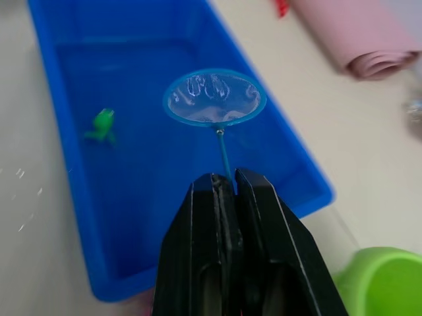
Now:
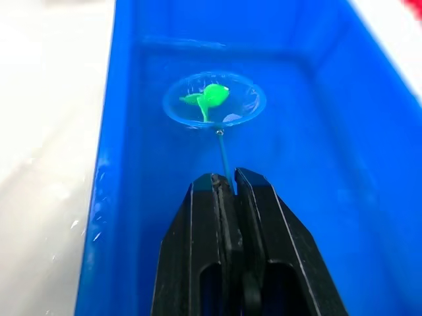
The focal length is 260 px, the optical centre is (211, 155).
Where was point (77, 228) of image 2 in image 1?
[33, 184]
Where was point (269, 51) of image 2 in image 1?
[153, 34]
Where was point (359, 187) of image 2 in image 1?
hidden
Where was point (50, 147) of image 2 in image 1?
out of view
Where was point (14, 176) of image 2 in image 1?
out of view
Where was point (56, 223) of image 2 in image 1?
[15, 185]
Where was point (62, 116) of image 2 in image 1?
out of view
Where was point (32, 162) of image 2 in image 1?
out of view
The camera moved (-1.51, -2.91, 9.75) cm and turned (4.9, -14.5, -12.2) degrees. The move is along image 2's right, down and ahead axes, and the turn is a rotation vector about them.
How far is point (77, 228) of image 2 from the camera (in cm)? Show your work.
Match in image 1: (33, 184)
Lens distortion: small
With the camera's turn undone = (33, 184) rotated by (-4.9, 14.5, 12.2) degrees = (112, 174)
Disparity in y = 174 − 228 = -54 px
Pixels from centre = 174 − 155 = 19 px
Depth = (focal length × move down − pixels from centre × move ahead) / disparity = (260 × (-2.91) − 19 × 9.75) / (-54) = (-756.6 − 185.25) / (-54) = -941.85 / (-54) = 17.4 cm
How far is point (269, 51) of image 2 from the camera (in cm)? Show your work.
Match in image 1: (153, 34)
Lens distortion: small
With the camera's turn undone = (153, 34) rotated by (-4.9, 14.5, 12.2) degrees = (243, 59)
Disparity in x = 243 − 269 = -26 px
Pixels from centre = 243 − 211 = 32 px
Depth = (focal length × move right − pixels from centre × move ahead) / disparity = (260 × (-1.51) − 32 × 9.75) / (-26) = (-392.6 − 312) / (-26) = -704.6 / (-26) = 27.1 cm
